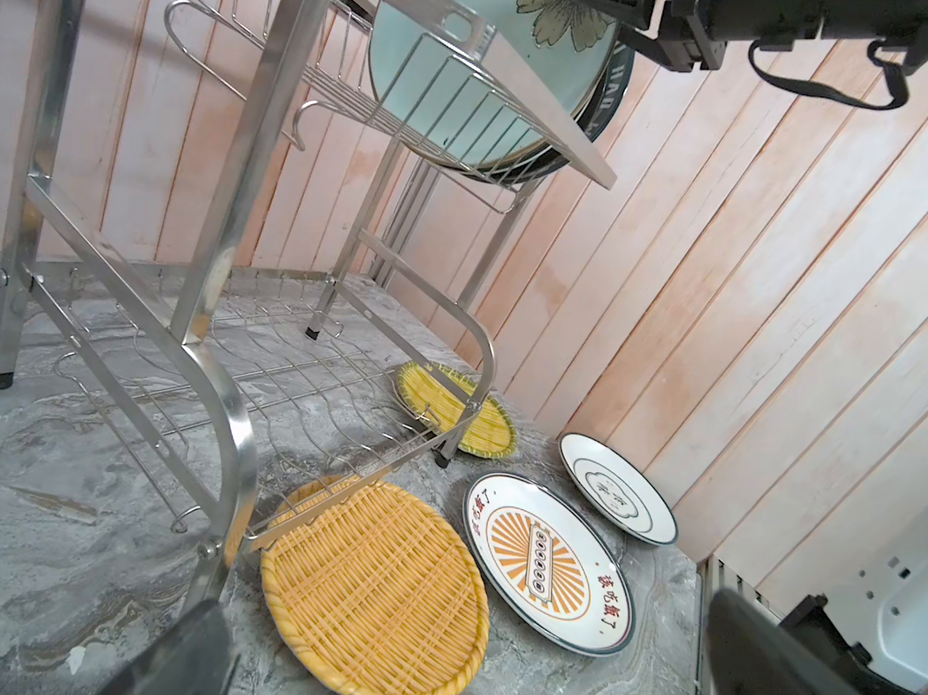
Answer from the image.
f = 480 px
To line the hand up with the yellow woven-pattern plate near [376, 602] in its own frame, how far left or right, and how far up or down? 0.061 metres to the left and 0.222 metres down
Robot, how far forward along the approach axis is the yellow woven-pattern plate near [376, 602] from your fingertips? around 0.173 metres
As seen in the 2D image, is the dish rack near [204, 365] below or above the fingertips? above
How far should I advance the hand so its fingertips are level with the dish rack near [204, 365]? around 0.142 metres
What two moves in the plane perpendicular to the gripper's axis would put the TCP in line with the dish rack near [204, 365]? 0.122 metres to the left and 0.023 metres down
